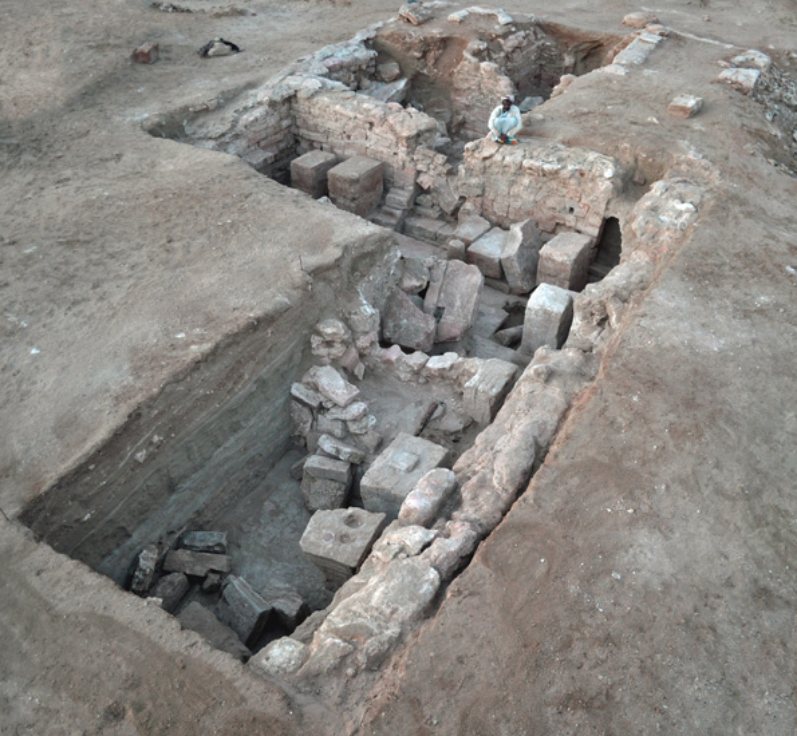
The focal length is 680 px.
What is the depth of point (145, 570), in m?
4.936
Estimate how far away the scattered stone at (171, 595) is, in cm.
494.9
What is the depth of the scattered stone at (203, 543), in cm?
536.3
